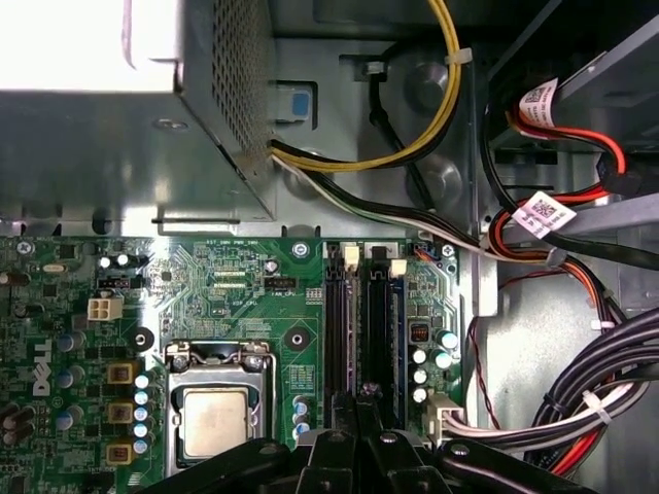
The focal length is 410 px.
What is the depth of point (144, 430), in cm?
18.6
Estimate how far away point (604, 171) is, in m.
0.14
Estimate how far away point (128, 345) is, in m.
0.20
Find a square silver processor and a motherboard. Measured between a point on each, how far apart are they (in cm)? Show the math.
Square silver processor: at (216, 412), depth ≈ 18.9 cm
Motherboard: at (154, 354), depth ≈ 19.5 cm
Gap in the image plane ≈ 4.0 cm
Depth gap = 19.5 - 18.9 = 0.6 cm
Straight-line distance = √(gap in the image plane² + depth gap²) = √(4.0² + 0.6²) = 4.0 cm
